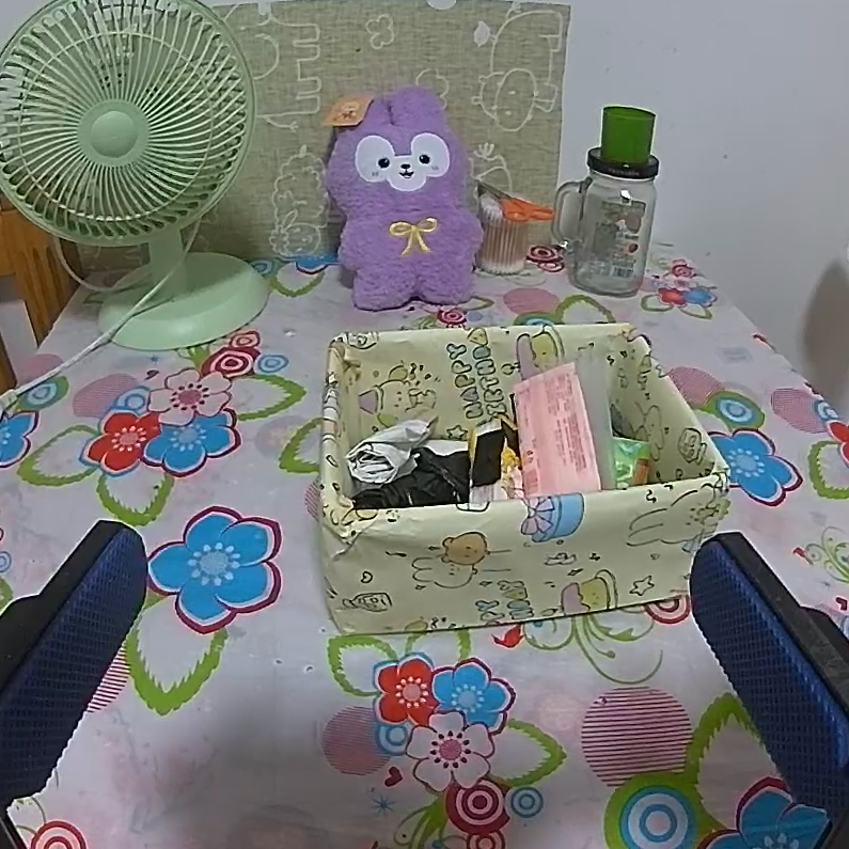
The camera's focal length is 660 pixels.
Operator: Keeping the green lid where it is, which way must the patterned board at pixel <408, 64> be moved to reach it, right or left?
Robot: right
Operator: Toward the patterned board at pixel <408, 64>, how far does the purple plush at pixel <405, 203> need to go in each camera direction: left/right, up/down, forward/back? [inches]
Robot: right 0.1 in, then up 6.3 in, then forward 1.7 in
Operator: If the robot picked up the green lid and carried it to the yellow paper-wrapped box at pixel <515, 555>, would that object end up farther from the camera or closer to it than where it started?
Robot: closer
